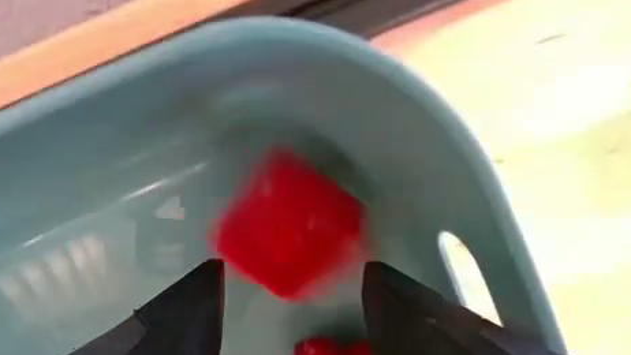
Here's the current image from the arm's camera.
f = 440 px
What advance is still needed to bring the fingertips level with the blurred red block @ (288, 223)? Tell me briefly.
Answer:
Roughly 28 millimeters.
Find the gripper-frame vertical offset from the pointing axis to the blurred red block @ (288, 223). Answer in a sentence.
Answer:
I'd say 5 millimeters up.
